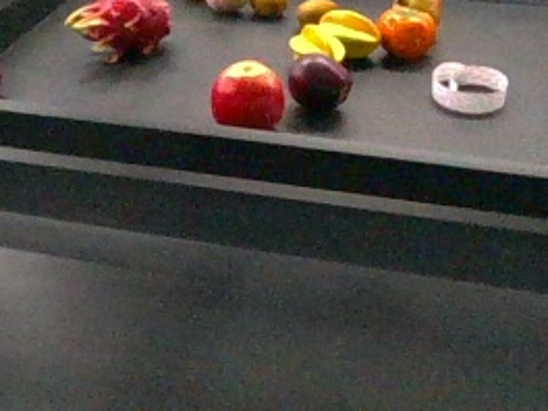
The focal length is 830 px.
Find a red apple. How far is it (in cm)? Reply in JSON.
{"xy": [248, 90], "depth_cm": 103.3}
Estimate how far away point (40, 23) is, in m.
1.376
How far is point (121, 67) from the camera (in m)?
1.225
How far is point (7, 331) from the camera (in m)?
0.742
